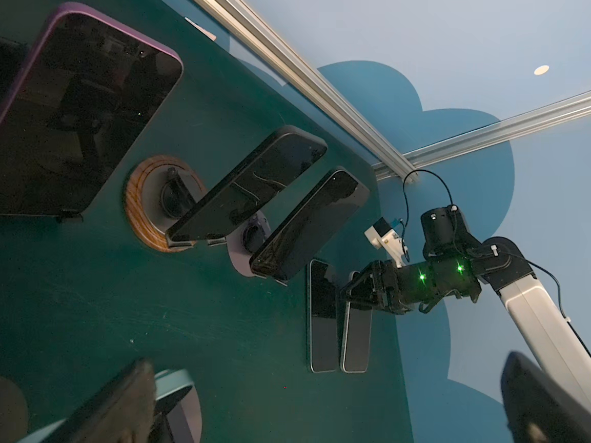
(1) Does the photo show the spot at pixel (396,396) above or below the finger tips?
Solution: Below.
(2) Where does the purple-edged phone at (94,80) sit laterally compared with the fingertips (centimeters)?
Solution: 12.7 centimeters left.
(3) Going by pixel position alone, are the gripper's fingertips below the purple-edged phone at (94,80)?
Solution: Yes.
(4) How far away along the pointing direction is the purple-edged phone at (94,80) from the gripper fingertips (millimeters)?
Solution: About 131 millimeters.
